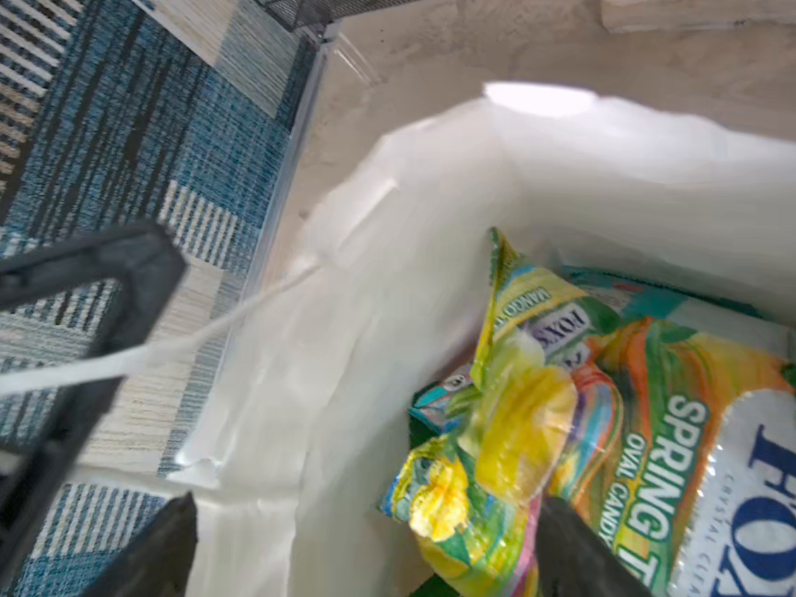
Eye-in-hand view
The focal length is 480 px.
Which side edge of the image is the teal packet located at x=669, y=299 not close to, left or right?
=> Left
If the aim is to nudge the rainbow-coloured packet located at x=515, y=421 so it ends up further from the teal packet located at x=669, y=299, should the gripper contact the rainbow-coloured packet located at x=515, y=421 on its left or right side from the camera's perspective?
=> Right
